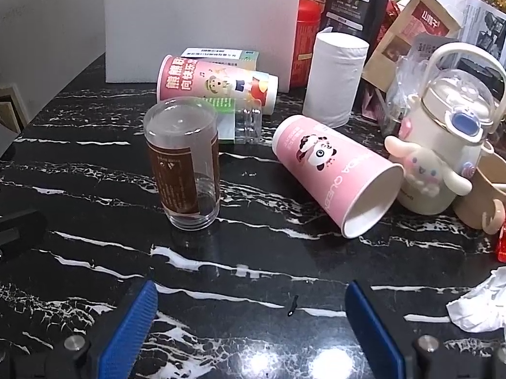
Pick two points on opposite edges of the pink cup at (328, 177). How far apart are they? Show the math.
Physical span ≈ 14.6 cm
Endpoints: (272, 148), (387, 209)
Apparent span = √((387 − 272)² + (209 − 148)²) = 130 px
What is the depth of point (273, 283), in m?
0.265
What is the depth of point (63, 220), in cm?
29.5
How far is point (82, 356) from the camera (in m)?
0.067
